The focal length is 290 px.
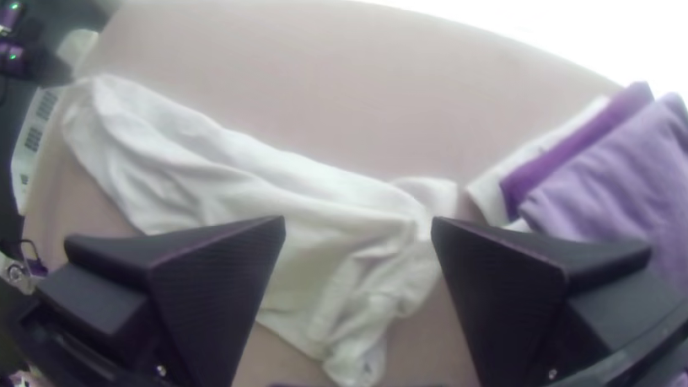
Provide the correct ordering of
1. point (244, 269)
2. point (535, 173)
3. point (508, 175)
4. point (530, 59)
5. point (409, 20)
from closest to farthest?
point (244, 269) → point (535, 173) → point (508, 175) → point (530, 59) → point (409, 20)

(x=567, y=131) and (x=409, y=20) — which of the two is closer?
(x=567, y=131)

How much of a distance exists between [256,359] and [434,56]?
369 millimetres

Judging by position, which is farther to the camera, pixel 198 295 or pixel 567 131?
pixel 567 131

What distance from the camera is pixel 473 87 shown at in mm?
265

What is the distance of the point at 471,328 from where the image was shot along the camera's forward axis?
8.5cm

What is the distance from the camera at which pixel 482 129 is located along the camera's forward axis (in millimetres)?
254

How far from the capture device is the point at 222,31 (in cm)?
34.9

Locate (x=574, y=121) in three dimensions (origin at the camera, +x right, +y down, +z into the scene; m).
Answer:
(0.240, -0.065, 0.224)

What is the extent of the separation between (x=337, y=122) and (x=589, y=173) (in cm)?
22.7

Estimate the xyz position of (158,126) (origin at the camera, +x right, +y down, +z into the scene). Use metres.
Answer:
(-0.237, -0.074, 0.306)

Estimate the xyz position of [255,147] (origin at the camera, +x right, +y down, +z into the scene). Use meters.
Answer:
(-0.080, -0.040, 0.250)

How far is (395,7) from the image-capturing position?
304mm

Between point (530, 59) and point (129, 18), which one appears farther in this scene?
point (129, 18)

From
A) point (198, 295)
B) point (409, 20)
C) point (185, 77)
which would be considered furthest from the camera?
point (185, 77)

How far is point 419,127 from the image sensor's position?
266 mm

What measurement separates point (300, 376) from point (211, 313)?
22.1 centimetres

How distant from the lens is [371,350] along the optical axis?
0.749ft

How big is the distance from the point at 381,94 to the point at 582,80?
0.253 meters

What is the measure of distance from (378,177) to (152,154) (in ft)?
0.868

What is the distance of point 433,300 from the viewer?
0.747 ft

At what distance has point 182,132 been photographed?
0.940 feet

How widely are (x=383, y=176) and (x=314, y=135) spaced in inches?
3.17
